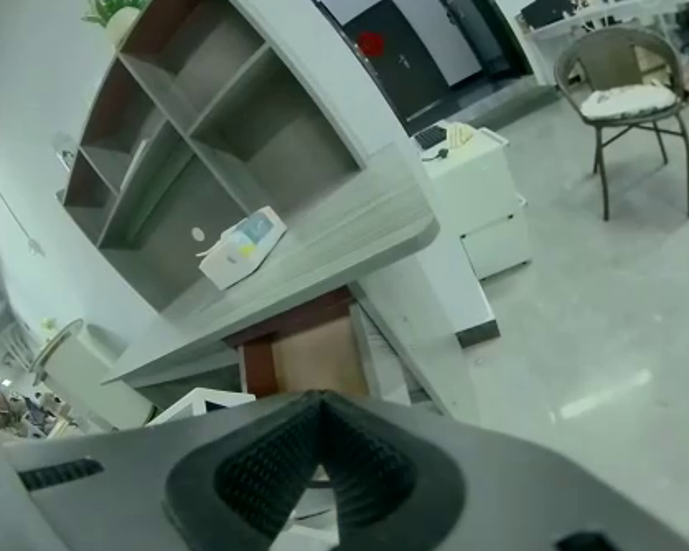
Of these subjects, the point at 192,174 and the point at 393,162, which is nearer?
the point at 393,162

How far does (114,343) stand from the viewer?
1251mm

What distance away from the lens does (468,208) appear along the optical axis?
0.76 m

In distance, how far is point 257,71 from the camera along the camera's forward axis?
13.82 inches

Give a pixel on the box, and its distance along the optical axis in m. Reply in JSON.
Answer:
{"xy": [238, 248], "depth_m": 0.285}

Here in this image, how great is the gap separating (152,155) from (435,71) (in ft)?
13.68

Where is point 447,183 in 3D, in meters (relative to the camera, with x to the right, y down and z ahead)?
(0.319, -0.279, 0.717)

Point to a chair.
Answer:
(630, 101)

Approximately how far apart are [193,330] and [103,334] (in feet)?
5.68

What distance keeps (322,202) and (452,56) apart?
419.3 cm

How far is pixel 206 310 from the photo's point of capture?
315mm

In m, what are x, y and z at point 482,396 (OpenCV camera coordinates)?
(0.413, 0.358, 0.656)

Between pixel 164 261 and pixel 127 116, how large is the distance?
0.49 m

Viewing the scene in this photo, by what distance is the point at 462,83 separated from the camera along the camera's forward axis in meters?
3.00

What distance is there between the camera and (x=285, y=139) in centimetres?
49.4

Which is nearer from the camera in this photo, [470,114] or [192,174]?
[192,174]

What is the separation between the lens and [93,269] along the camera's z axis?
0.85m

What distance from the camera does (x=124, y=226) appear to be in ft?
2.10

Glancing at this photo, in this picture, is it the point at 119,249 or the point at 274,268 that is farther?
the point at 119,249
